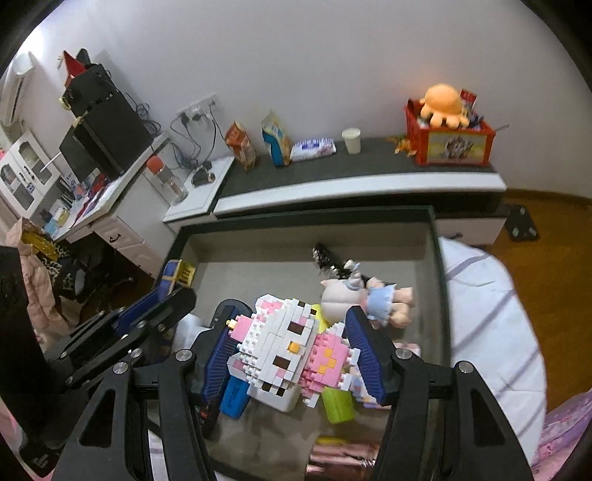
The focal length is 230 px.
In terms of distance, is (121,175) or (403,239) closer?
(403,239)

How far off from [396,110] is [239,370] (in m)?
1.014

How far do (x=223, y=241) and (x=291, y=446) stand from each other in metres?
0.228

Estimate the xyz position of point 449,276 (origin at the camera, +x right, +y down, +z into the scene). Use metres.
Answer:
(0.150, 0.021, 0.179)

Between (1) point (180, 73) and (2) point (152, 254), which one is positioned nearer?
(1) point (180, 73)

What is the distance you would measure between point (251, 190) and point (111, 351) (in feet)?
2.847

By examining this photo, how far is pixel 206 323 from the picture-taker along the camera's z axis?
235 mm

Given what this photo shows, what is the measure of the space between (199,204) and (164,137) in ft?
1.551

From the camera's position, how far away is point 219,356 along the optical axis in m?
0.080

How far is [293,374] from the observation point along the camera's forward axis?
86mm

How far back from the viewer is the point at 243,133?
0.915 meters

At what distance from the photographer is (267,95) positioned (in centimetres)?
77.9

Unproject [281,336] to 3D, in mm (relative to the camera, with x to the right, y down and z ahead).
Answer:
(-5, 35, 92)

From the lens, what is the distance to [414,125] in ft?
2.111

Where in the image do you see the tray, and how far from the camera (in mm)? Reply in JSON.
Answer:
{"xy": [440, 281], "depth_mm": 140}

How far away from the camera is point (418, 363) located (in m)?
0.067

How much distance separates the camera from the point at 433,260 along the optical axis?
0.159 meters

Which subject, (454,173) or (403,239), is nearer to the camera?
(403,239)
